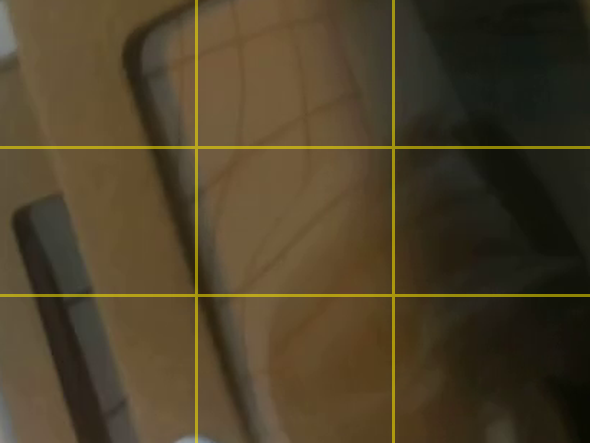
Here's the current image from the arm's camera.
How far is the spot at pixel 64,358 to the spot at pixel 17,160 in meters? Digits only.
0.070
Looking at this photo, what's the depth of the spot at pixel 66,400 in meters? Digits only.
0.299
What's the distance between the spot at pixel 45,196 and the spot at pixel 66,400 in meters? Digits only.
0.072
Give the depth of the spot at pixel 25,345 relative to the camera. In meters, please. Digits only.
0.304
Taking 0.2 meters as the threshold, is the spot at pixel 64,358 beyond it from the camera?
yes
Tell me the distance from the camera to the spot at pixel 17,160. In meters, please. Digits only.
0.294
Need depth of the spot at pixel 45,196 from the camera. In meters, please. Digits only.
0.291
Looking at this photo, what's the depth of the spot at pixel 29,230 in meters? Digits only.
0.301
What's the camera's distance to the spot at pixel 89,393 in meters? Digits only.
0.300
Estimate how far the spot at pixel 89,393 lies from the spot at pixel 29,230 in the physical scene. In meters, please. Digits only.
0.061
